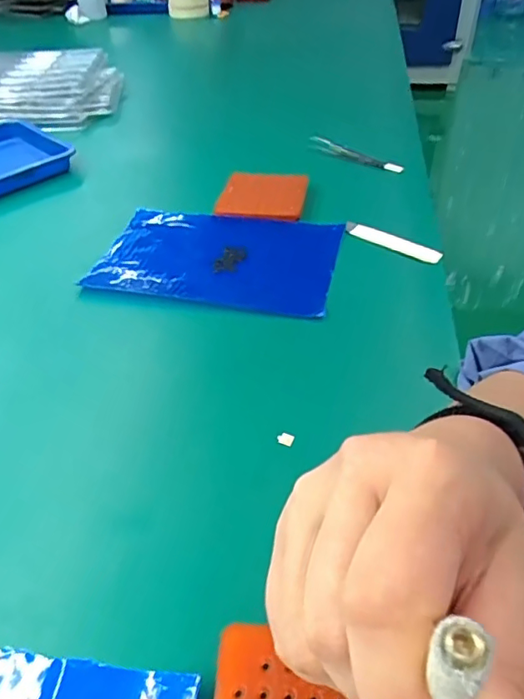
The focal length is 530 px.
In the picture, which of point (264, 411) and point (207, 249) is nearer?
point (264, 411)

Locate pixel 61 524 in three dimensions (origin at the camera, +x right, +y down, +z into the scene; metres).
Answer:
(-0.118, 0.103, 0.312)

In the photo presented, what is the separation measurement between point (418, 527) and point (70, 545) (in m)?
0.243

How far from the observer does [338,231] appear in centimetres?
52.6

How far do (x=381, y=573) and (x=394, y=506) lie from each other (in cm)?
1.7

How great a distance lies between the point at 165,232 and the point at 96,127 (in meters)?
0.333

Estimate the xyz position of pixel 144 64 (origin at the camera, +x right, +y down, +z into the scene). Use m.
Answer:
(-0.323, -0.787, 1.475)

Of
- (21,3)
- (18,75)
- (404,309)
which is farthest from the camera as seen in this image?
(21,3)

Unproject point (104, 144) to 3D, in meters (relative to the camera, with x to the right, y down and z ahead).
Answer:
(-0.215, -0.280, 0.730)

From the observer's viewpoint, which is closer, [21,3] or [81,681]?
[81,681]

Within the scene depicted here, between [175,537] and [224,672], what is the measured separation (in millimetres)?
115

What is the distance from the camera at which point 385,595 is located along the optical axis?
0.107m

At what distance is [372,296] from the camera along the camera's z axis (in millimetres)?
445

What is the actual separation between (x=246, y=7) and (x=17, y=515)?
147.1cm

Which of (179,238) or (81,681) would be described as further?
(179,238)

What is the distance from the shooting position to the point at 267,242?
52.5cm

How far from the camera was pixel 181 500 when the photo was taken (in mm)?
312

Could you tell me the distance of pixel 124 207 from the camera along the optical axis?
0.625 meters

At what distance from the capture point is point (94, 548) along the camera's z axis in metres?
0.295

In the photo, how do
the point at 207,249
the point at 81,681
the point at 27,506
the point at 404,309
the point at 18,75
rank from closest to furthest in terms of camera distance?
the point at 81,681
the point at 27,506
the point at 404,309
the point at 207,249
the point at 18,75

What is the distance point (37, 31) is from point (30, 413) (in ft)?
4.215

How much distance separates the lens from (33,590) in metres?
0.281

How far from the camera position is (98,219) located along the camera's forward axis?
606 millimetres
